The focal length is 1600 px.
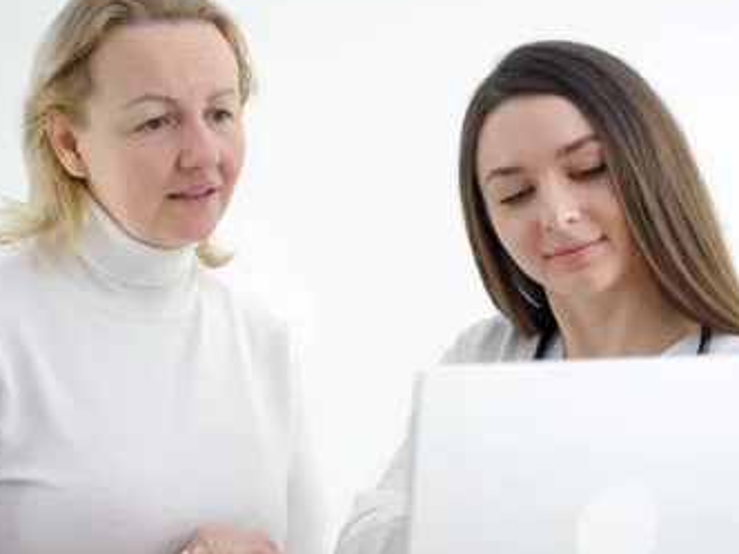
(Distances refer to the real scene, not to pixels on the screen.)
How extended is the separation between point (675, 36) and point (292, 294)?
1089 mm

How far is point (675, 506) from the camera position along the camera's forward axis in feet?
4.62

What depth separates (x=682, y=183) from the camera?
182 centimetres

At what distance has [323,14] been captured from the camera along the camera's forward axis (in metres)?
3.45

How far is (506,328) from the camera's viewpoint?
2.05 meters

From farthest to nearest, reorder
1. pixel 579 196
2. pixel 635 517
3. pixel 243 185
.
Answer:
pixel 243 185 → pixel 579 196 → pixel 635 517

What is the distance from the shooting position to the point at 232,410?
2.04 metres

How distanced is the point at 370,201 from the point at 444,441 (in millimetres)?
2250

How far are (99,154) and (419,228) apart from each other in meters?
1.63

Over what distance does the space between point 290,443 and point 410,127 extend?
5.00ft

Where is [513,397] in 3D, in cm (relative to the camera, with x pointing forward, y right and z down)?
(129, 12, 10)

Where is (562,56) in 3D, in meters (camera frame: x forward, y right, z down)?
(1.85, 0.22, -0.25)

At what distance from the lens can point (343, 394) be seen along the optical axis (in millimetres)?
3449

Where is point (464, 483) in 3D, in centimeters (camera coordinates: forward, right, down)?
(127, 8, 16)

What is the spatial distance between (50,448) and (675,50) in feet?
7.32

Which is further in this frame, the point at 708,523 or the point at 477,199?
the point at 477,199

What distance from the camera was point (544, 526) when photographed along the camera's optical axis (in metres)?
1.32

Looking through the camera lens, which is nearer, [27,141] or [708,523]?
[708,523]

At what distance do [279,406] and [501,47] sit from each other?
1685mm

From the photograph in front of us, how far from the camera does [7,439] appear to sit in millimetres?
1876

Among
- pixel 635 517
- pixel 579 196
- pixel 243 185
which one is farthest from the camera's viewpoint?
pixel 243 185

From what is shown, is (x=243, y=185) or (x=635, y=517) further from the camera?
(x=243, y=185)

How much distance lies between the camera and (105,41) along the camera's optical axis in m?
1.96
